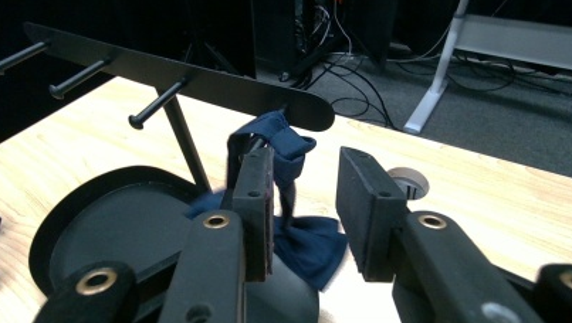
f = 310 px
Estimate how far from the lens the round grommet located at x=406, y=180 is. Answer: 36.4cm
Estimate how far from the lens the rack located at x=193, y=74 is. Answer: 17.2cm
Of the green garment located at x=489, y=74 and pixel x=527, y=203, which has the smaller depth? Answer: No green garment visible
